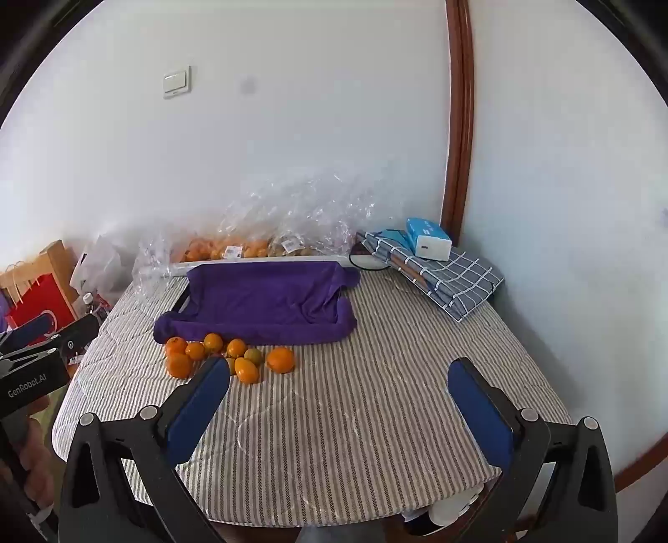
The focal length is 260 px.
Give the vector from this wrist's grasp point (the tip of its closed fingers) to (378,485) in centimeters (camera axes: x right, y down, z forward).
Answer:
(4.4, 19.4, 9.7)

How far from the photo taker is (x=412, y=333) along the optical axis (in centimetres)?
43.6

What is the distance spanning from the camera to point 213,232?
0.69 metres

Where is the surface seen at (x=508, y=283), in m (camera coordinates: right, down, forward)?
(0.423, -0.001, 0.540)

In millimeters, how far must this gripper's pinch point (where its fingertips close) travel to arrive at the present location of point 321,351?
284

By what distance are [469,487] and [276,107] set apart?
84.2cm

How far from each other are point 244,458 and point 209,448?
0.164 ft

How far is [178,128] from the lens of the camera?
1.669 ft

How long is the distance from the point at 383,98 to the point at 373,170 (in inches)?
8.47

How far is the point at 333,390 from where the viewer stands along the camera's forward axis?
34.1 centimetres

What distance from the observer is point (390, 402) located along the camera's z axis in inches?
12.72

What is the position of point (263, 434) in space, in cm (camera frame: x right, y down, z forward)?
(-9.6, 19.1, 27.8)

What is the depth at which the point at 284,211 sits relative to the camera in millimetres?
651

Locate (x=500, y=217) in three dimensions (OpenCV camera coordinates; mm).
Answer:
(410, -169, 544)

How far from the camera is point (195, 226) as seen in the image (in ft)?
2.19

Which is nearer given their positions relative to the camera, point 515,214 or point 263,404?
point 263,404

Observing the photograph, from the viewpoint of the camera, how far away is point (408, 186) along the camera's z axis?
707 mm

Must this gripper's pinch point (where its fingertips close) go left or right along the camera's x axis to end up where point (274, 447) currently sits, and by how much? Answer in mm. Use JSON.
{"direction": "left", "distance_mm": 81}

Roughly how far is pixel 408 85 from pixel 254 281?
0.66 m

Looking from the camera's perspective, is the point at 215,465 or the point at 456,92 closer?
the point at 215,465

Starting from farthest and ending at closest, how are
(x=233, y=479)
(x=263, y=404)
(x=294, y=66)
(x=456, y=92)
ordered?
(x=456, y=92)
(x=294, y=66)
(x=263, y=404)
(x=233, y=479)

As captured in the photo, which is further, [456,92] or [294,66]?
[456,92]

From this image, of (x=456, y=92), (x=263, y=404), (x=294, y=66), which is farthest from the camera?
(x=456, y=92)

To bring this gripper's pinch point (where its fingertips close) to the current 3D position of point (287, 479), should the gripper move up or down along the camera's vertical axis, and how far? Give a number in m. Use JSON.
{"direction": "down", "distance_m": 0.189}

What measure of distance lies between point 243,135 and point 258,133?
0.135ft

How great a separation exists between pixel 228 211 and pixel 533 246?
0.77 metres

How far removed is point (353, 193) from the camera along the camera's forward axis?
622 millimetres
